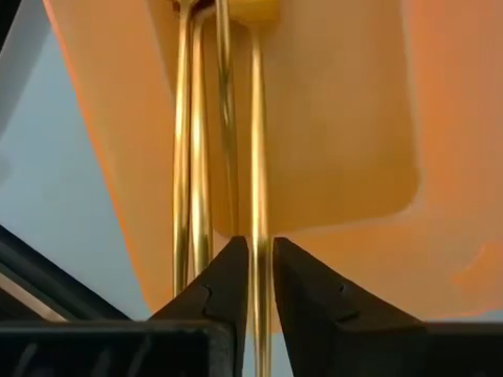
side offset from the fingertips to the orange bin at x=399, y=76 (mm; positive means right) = 64
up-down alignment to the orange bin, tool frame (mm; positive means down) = -52
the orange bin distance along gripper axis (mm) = 59
